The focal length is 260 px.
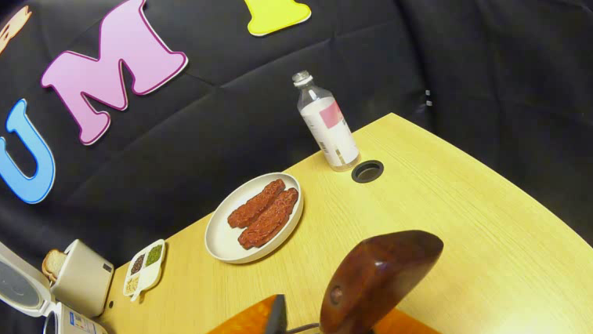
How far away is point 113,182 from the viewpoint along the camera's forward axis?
0.56m

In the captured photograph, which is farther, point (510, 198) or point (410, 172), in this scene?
point (410, 172)

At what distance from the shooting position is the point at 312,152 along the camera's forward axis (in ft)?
2.25

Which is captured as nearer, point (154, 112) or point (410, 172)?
point (410, 172)

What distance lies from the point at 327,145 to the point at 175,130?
0.38m

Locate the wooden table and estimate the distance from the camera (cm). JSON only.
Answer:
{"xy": [515, 252], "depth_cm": 17.3}

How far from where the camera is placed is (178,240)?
526mm

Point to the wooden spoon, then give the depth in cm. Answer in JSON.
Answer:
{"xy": [370, 280], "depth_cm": 6.5}

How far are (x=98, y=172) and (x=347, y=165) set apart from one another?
0.64 m

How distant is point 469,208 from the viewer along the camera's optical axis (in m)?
0.25

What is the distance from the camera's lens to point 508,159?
0.57 m

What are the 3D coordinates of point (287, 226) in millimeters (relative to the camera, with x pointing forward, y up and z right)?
(363, -100, -14)

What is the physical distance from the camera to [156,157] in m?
0.57

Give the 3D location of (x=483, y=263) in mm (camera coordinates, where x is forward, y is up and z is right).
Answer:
(188, -109, 192)

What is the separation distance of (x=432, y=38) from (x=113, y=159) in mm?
949

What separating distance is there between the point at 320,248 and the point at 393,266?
0.28m

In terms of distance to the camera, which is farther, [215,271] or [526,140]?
[526,140]

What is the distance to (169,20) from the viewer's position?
439 mm

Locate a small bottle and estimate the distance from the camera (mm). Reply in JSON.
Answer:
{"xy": [327, 123], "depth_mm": 391}

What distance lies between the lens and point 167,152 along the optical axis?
1.886 feet
